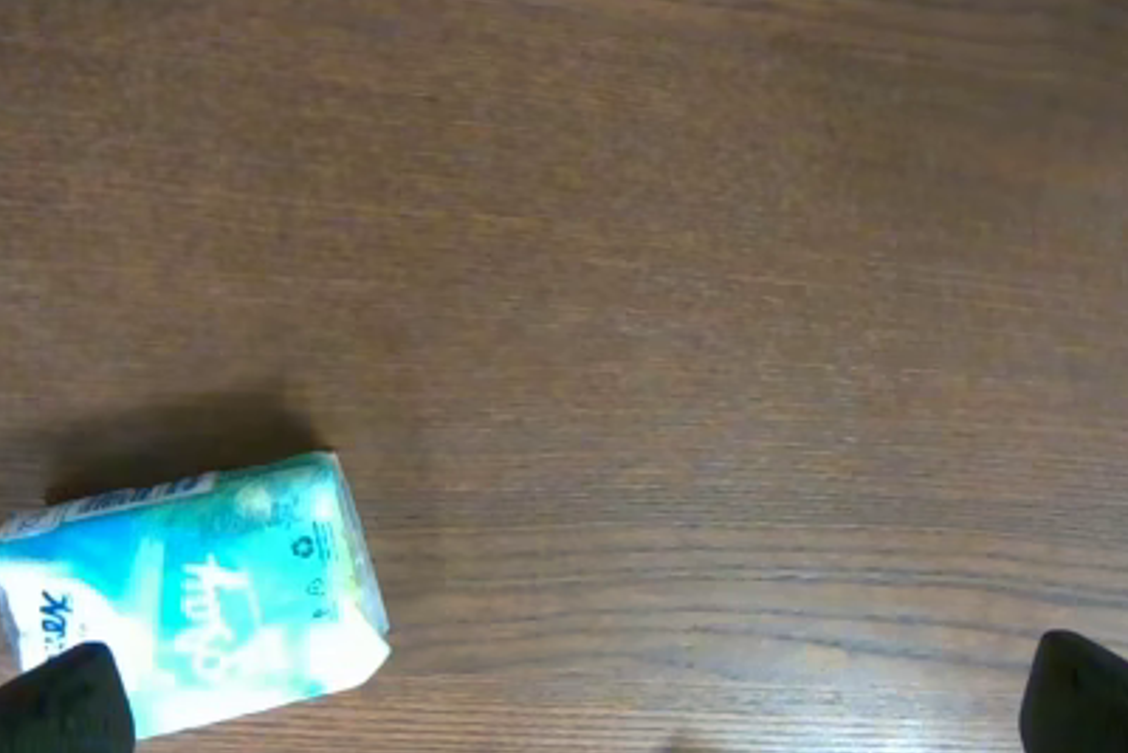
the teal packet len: 0.076 m.
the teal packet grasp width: 0.054 m.
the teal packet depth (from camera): 0.196 m.
